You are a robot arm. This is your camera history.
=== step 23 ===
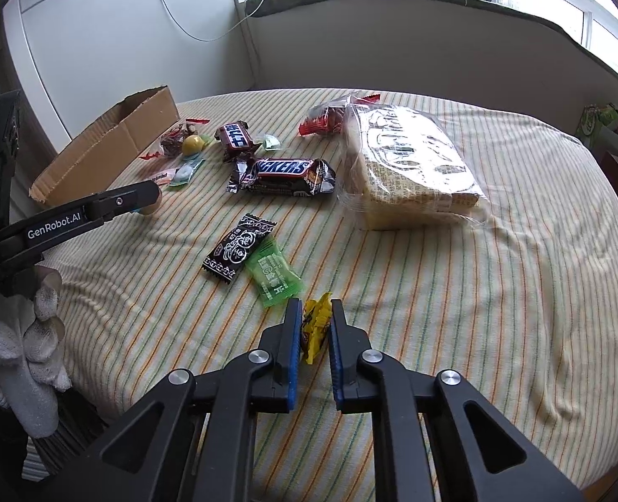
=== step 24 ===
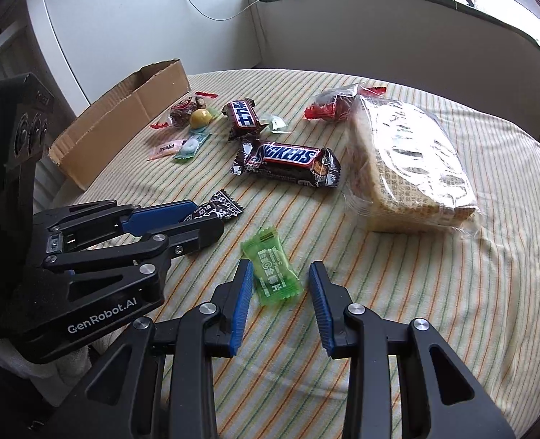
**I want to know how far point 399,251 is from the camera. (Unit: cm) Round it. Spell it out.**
Twelve centimetres

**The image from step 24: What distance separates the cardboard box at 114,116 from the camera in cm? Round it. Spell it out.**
Twenty-two centimetres

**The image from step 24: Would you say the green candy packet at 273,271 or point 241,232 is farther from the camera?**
Point 241,232

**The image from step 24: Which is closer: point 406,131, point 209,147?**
Point 406,131

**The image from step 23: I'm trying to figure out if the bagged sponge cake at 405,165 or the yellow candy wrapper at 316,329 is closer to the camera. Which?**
The yellow candy wrapper

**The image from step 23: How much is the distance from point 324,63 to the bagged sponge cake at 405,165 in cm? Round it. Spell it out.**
Sixty-five centimetres

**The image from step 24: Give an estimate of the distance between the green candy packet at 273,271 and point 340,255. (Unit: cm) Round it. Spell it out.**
Four centimetres

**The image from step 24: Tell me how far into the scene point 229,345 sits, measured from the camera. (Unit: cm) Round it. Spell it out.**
Six centimetres

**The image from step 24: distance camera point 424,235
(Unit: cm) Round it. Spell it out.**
Twelve centimetres

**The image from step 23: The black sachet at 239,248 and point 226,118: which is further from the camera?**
Point 226,118

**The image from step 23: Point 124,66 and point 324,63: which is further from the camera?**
Point 324,63

